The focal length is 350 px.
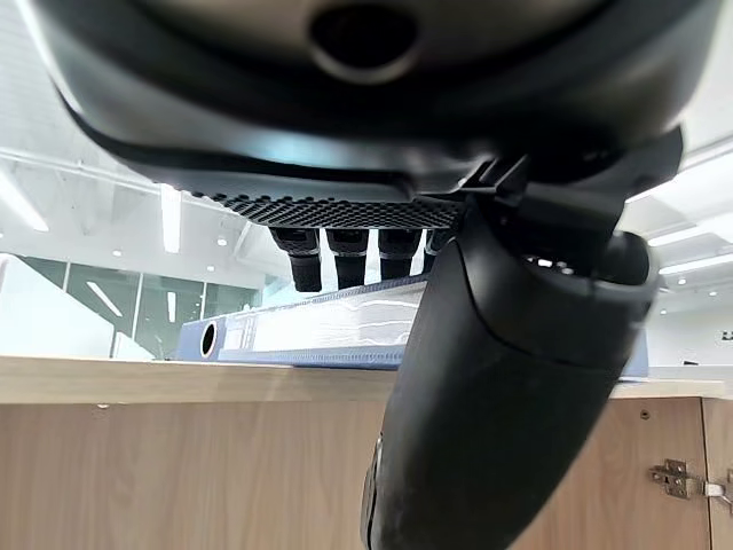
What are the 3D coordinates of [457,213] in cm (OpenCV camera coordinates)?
(1.5, -1.5, 7.1)

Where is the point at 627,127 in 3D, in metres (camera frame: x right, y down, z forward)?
(0.034, -0.022, 0.048)

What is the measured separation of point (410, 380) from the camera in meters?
0.074

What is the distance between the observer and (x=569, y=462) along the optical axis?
0.062 metres

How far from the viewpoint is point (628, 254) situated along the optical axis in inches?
2.30

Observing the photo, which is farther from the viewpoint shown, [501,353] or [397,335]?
[397,335]

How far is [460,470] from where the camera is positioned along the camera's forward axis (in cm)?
6.6

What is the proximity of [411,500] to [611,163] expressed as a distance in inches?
2.90

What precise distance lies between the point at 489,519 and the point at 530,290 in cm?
4.8

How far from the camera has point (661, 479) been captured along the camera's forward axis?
39.6 centimetres

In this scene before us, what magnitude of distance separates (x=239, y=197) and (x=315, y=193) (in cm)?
2.0

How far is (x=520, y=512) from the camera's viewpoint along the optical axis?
0.066 metres

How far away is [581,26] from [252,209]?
0.226ft

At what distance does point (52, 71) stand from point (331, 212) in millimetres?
48

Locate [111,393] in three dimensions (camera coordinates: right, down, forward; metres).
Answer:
(-0.094, 0.036, 0.120)

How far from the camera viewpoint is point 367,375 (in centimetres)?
14.9

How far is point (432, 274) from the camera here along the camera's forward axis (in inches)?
2.79

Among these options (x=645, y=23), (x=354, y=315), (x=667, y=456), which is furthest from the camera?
(x=667, y=456)

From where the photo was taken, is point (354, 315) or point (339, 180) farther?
point (354, 315)

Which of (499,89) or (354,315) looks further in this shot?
(354,315)

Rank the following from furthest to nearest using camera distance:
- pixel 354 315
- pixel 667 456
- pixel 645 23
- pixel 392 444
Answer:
pixel 667 456, pixel 354 315, pixel 392 444, pixel 645 23

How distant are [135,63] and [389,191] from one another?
42 mm

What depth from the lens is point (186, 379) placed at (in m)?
0.130
